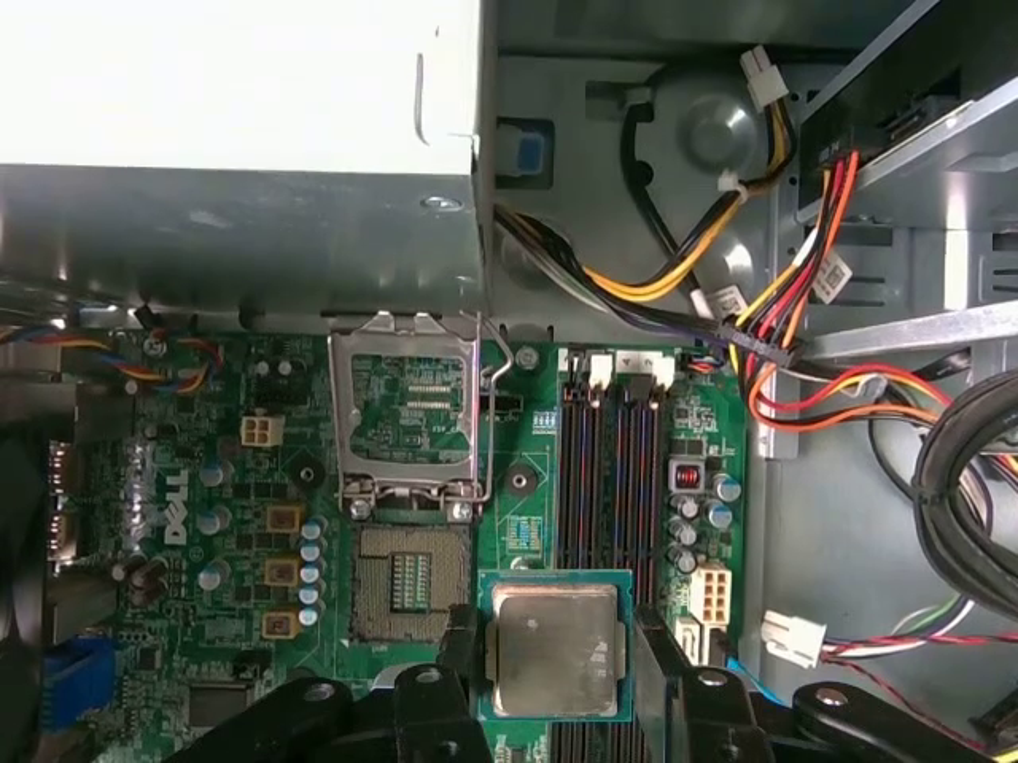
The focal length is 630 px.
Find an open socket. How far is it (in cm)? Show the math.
Position in the image: (411, 587)
Edges: (410, 640), (413, 524)
Span in the image = sqrt((413 - 410)**2 + (640 - 524)**2) = 116 px
Actual span ~ 4.1 cm
Depth = focal length * actual span / span in the image = 630 * 4.1 / 116 = 22.3 cm
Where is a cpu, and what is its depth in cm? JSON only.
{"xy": [552, 641], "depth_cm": 15.5}
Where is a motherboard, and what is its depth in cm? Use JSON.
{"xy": [209, 526], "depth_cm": 21.3}
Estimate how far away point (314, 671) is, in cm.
22.1
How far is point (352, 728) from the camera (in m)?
0.098
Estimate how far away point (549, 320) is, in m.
0.234
